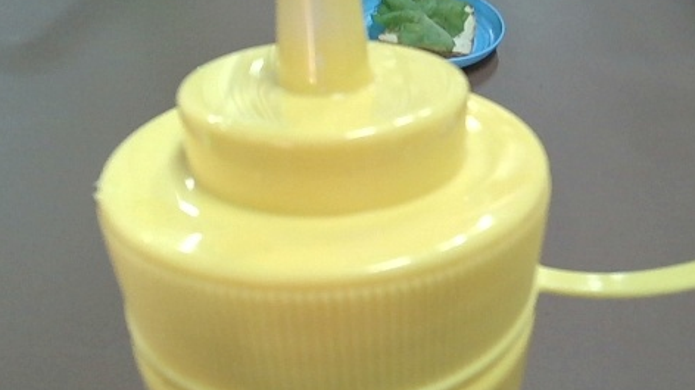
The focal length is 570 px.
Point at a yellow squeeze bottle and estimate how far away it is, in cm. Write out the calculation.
Location: (324, 227)
Edge pixels: (99, 216), (545, 216)
Span in the image = 545 - 99 = 446 px
Physical span ≈ 5.6 cm
Distance from the camera = focal length · physical span / span in the image = 570 · 5.6 / 446 = 7.2 cm
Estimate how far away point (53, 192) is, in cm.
46.9
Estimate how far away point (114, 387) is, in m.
0.356
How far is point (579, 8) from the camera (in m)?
0.784
